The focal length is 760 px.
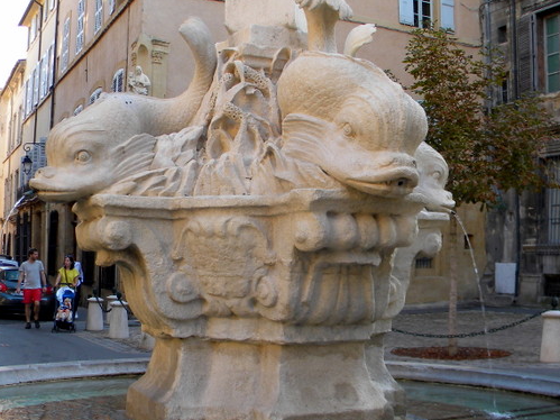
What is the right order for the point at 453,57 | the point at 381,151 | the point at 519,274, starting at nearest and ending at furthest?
the point at 381,151 → the point at 453,57 → the point at 519,274

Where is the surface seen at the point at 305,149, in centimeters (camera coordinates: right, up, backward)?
(12, 28, -350)

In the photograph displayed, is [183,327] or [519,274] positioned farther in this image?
[519,274]

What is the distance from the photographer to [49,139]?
3856 mm

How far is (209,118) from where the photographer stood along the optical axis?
13.8 ft

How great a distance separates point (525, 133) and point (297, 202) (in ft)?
27.9

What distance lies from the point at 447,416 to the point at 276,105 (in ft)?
7.79

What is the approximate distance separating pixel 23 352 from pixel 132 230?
7138 millimetres

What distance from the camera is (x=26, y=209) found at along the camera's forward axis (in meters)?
30.2

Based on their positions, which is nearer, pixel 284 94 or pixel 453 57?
pixel 284 94

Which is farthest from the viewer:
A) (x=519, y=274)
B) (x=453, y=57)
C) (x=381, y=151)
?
(x=519, y=274)

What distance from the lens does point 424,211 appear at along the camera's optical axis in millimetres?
4360

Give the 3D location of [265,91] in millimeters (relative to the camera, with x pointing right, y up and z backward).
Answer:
(-82, 657, -4233)

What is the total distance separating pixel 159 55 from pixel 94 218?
15074 millimetres

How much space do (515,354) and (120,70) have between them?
1337 cm

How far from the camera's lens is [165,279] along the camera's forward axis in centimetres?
371

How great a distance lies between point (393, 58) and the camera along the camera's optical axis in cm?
2177

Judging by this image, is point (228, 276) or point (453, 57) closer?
point (228, 276)

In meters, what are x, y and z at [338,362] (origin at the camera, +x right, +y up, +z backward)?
(0.28, -0.74, -3.69)

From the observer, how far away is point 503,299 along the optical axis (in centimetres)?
2140

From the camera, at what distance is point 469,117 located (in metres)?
10.7

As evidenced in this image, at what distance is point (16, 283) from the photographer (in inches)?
671

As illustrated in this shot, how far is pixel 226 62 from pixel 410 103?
151 centimetres
